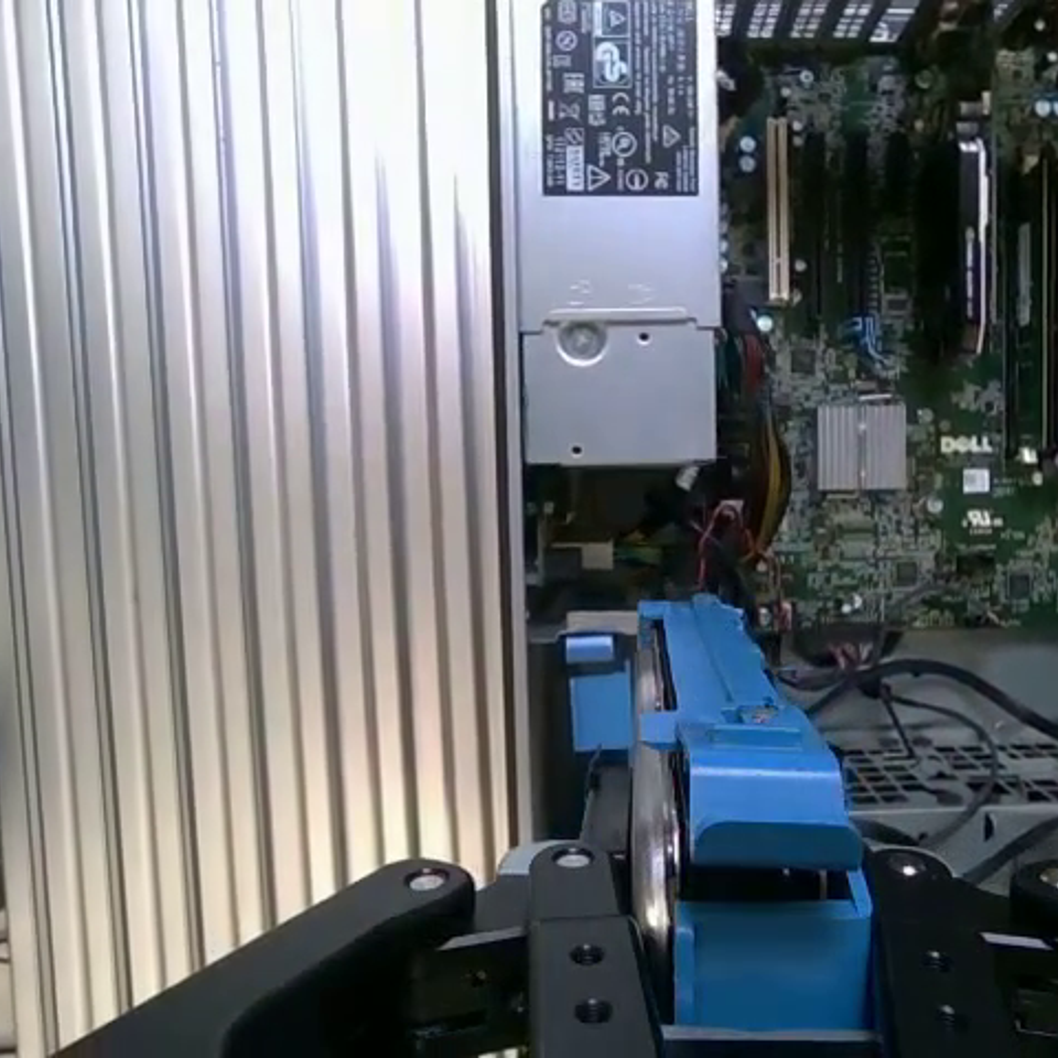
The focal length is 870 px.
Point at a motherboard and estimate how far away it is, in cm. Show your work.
Pixel: (1037, 292)
Endpoints: (1031, 42), (1031, 622)
Apparent size = 622 - 42 = 580 px
Physical size ≈ 28.8 cm
Depth = focal length * physical size / apparent size = 870 * 28.8 / 580 = 43.2 cm
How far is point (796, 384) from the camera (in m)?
0.43
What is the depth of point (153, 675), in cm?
45.8
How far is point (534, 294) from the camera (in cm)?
28.1
